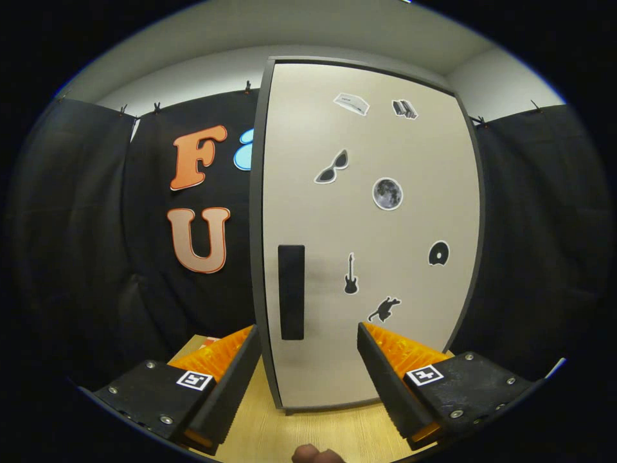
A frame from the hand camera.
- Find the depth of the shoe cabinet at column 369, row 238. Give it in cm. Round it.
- 28 centimeters
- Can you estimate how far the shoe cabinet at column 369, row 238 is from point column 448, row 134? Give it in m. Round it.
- 0.25 meters
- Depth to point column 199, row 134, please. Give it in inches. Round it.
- 32 inches
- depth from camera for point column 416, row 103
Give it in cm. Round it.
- 25 centimeters
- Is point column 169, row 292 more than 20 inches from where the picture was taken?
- yes
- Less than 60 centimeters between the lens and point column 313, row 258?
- yes
